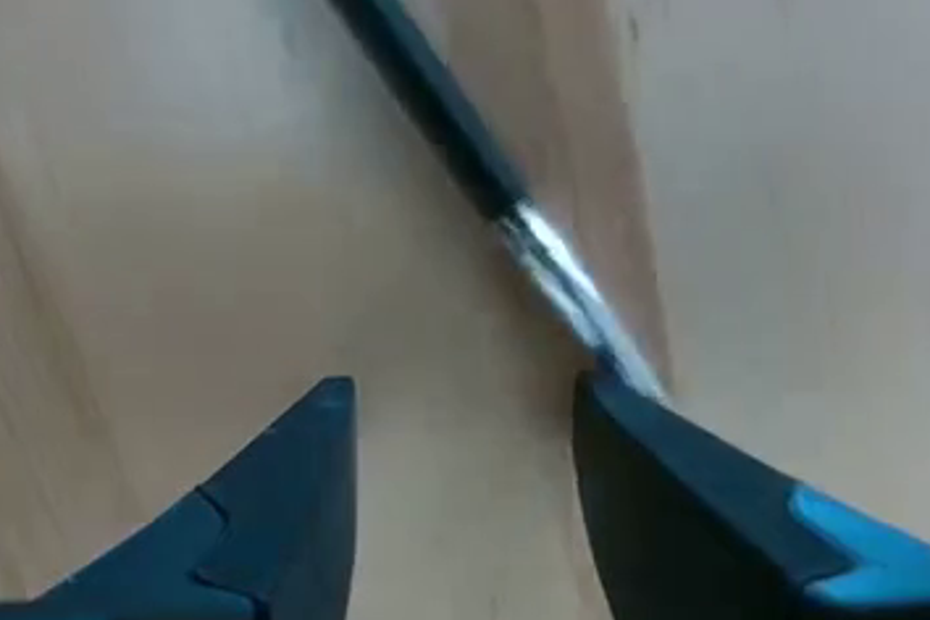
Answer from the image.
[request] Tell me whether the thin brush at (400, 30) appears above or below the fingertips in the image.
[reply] In the image, the thin brush at (400, 30) is above the fingertips.
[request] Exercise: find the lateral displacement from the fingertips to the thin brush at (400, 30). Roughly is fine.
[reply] Probably 1 cm to the left.
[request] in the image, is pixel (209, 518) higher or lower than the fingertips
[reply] In the image, pixel (209, 518) appears lower than the fingertips.
